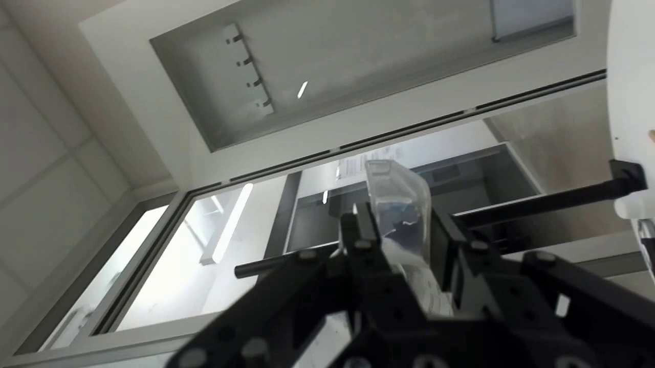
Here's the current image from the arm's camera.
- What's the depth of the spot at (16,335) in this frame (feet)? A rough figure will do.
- 4 feet
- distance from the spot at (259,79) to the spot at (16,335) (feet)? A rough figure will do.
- 4 feet
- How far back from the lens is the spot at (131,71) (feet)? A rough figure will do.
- 5 feet
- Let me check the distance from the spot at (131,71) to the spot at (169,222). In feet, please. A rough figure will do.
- 2 feet
